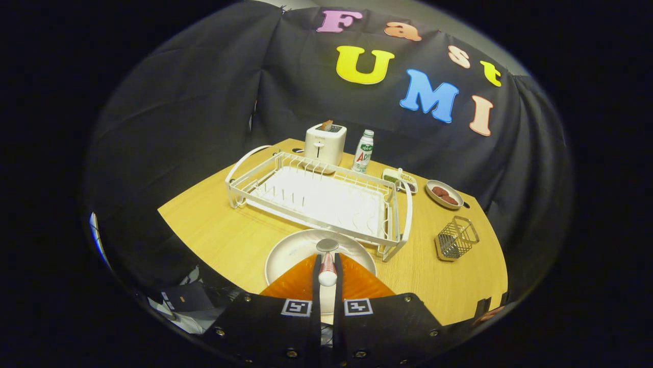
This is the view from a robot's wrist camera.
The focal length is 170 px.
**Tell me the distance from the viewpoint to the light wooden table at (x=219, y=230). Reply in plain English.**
The camera sees the light wooden table at (x=219, y=230) at a depth of 309 mm.

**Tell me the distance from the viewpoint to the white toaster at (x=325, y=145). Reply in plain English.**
The camera sees the white toaster at (x=325, y=145) at a depth of 533 mm.

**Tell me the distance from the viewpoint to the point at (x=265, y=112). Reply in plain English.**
The camera sees the point at (x=265, y=112) at a depth of 895 mm.

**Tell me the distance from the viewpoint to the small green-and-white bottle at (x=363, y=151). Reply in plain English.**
The camera sees the small green-and-white bottle at (x=363, y=151) at a depth of 580 mm.

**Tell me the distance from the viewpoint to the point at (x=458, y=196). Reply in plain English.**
The camera sees the point at (x=458, y=196) at a depth of 606 mm.

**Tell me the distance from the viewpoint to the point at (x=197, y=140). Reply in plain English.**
The camera sees the point at (x=197, y=140) at a depth of 621 mm.

